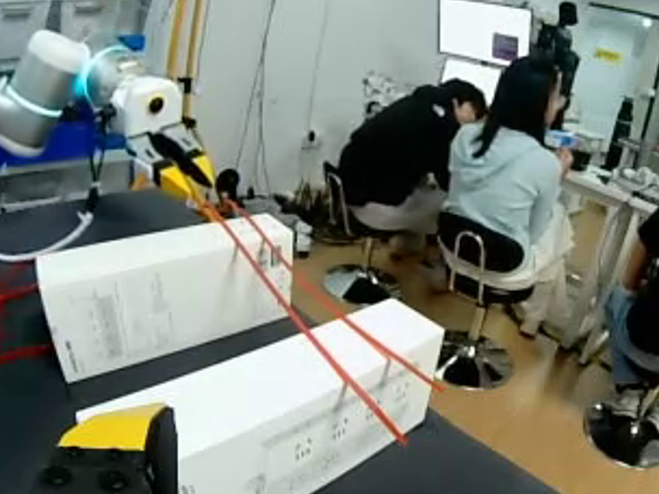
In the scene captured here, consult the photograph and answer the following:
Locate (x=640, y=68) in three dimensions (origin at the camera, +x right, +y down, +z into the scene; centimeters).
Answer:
(346.1, -205.5, 403.0)

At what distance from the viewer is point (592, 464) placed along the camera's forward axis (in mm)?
1209

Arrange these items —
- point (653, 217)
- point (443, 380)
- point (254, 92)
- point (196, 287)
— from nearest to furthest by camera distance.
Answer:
point (196, 287) → point (653, 217) → point (443, 380) → point (254, 92)

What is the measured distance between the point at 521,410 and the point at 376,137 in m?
1.211

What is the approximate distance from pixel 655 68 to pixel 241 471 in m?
5.586

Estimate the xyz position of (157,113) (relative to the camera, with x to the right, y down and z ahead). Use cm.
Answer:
(-22.9, -16.4, 54.6)

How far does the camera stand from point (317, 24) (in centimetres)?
269.8

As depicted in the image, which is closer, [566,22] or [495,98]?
[495,98]

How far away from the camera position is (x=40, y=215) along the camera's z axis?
707mm

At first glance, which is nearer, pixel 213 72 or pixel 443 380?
pixel 443 380

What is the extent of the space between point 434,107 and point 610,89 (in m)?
3.995

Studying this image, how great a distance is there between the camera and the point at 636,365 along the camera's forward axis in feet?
3.677

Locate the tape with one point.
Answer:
(291, 306)

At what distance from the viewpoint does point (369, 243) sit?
220.0 centimetres

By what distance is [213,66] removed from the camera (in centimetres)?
239.5

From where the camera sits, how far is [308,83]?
2.861 meters

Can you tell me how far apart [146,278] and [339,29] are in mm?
2821

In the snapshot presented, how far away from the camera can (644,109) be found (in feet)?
13.469
